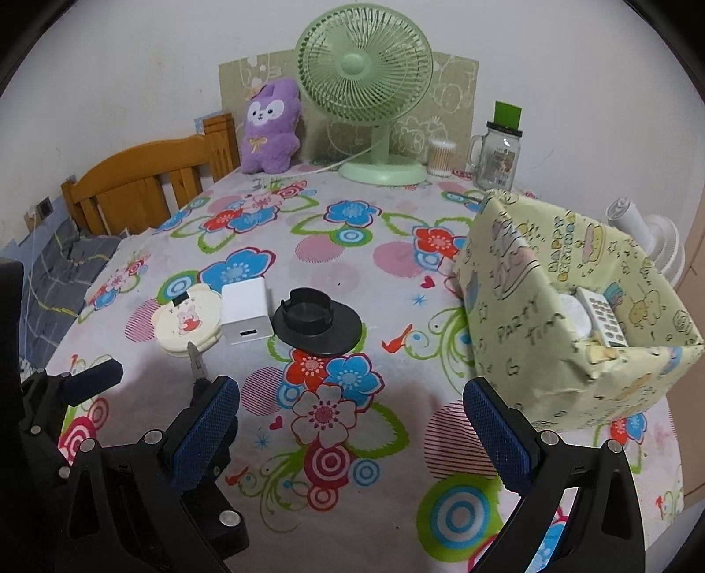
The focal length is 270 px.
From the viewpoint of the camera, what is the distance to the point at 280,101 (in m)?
0.429

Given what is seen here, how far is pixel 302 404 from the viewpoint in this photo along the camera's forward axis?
16.4 cm

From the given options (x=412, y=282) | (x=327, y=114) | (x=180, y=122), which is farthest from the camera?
(x=180, y=122)

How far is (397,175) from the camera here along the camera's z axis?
0.434 metres

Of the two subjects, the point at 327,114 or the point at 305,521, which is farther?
the point at 327,114

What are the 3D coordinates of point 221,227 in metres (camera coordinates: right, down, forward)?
(-0.178, -0.103, 0.335)

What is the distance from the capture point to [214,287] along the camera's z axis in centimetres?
24.4

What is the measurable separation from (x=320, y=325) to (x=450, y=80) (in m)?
0.579

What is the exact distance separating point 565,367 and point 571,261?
0.179 metres

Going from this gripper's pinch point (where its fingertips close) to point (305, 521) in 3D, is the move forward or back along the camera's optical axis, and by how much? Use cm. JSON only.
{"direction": "back", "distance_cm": 2.0}

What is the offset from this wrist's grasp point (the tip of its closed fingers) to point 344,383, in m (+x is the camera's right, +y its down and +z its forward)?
(-0.005, 0.017, 0.045)

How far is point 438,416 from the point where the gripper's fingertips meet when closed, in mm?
70

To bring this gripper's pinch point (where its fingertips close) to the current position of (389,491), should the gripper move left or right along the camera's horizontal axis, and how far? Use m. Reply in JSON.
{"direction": "right", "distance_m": 0.021}

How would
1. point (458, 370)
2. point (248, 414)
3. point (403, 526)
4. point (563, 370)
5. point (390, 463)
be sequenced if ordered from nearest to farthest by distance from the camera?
point (563, 370) < point (403, 526) < point (390, 463) < point (248, 414) < point (458, 370)

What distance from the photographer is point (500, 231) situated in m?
0.145

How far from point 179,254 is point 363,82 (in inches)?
13.40

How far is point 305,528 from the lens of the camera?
10.6 cm

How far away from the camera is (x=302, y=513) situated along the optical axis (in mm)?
113

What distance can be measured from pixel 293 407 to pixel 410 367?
0.276ft

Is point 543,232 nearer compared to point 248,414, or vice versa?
point 248,414

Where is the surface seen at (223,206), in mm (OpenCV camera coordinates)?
(-205, -155, 388)

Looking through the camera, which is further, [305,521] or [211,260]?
[211,260]

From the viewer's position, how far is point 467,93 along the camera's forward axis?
41.5 centimetres

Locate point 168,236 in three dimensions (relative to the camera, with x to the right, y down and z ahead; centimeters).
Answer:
(-27.0, -9.7, 33.0)

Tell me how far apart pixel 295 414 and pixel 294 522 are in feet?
0.227

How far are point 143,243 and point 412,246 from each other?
39.0cm

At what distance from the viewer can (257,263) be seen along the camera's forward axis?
0.890 ft
